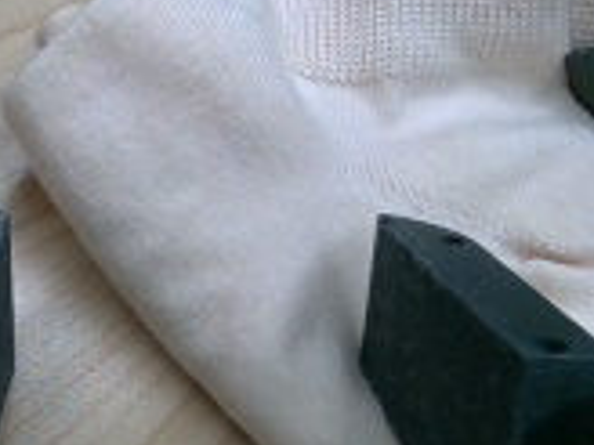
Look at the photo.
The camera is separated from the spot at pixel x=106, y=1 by 93mm.
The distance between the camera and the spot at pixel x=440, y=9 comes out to 120mm.
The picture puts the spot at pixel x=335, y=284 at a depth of 101mm.
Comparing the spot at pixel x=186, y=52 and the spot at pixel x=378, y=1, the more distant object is the spot at pixel x=378, y=1.
